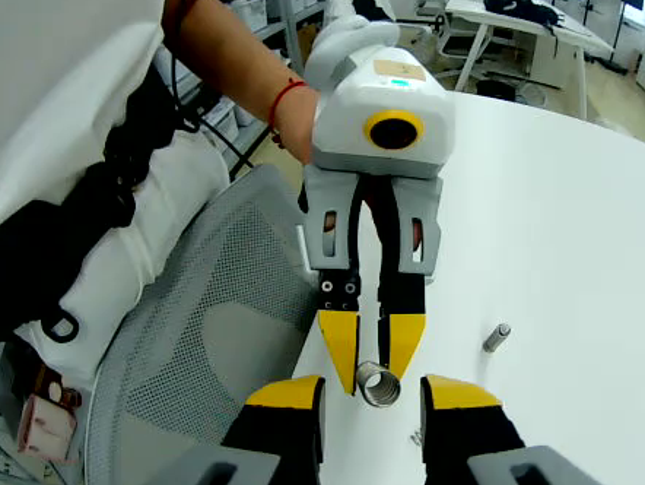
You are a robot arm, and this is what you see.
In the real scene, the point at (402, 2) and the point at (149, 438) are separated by 4673 millimeters, point to point.
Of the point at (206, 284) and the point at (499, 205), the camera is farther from the point at (499, 205).
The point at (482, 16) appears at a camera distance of 1345 millimeters.
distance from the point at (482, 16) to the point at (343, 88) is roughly 2046 millimeters
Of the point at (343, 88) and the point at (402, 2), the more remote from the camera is the point at (402, 2).
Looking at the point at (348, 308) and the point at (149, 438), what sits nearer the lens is the point at (348, 308).
